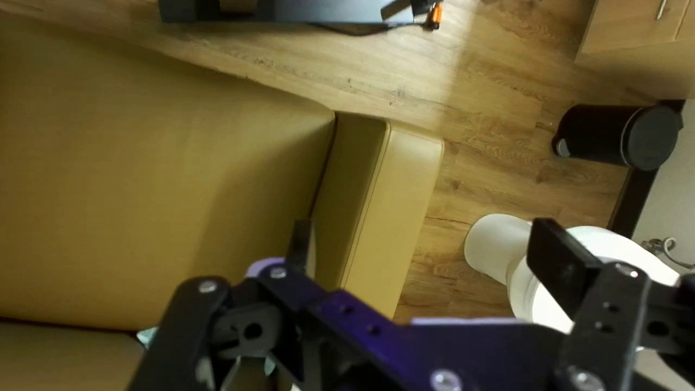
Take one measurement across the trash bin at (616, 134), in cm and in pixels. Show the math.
Physical size ≈ 18.5 cm
Opposite edges: (612, 163), (621, 106)
Size in the image = √((621 - 612)² + (163 - 106)²) = 58 px
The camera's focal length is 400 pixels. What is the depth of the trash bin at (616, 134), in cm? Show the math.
Depth = focal length · physical size / size in the image = 400 · 18.5 / 58 = 127.6 cm
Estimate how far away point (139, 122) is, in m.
0.653
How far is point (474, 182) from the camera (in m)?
1.446
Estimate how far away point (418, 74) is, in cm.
129.7
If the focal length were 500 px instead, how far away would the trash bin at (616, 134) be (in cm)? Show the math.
Depth = focal length · physical size / size in the image = 500 · 18.5 / 58 = 159.5 cm
